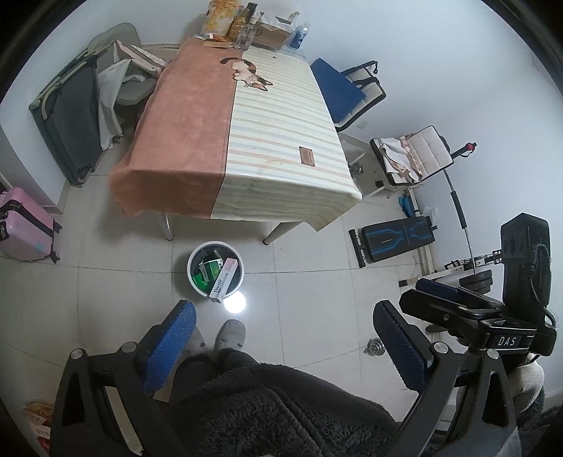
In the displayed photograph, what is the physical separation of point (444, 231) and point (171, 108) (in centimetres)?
243.2

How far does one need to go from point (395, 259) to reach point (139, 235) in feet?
6.33

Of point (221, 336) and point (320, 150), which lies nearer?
point (320, 150)

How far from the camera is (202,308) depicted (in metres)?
1.02

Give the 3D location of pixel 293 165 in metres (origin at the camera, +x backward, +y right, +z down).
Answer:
(-0.612, 0.022, -0.218)

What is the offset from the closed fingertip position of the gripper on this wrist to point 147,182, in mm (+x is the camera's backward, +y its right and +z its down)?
(-339, -360, -184)

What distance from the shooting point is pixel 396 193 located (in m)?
2.20

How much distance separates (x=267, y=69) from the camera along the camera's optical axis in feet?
2.50

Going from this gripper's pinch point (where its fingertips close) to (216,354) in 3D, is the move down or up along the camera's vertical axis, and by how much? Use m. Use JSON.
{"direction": "down", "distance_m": 0.512}

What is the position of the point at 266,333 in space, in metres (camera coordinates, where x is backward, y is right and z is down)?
(-1.116, -0.108, 0.510)

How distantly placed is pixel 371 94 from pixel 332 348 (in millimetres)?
1676

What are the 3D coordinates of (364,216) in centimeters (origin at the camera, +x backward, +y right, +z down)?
(-179.4, 66.8, -20.1)

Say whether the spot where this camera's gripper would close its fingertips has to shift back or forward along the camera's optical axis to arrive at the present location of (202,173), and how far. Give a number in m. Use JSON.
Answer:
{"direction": "forward", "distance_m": 0.360}

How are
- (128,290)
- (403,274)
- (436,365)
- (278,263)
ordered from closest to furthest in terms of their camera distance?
1. (436,365)
2. (128,290)
3. (278,263)
4. (403,274)

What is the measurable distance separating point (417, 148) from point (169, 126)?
1.90 metres

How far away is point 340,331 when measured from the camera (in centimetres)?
131.1

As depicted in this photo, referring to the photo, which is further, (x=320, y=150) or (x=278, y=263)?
(x=278, y=263)

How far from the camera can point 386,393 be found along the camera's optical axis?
4.317 feet

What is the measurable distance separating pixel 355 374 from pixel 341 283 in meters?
0.67

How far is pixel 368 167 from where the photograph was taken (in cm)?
207.0

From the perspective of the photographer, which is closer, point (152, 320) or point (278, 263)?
point (152, 320)

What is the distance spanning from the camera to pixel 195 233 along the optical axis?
111.8cm

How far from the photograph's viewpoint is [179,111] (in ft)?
1.67

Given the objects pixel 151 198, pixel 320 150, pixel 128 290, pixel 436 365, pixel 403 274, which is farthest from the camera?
pixel 403 274

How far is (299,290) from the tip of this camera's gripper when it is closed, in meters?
1.18

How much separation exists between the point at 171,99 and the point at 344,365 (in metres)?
1.65

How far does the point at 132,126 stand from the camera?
3.508 ft
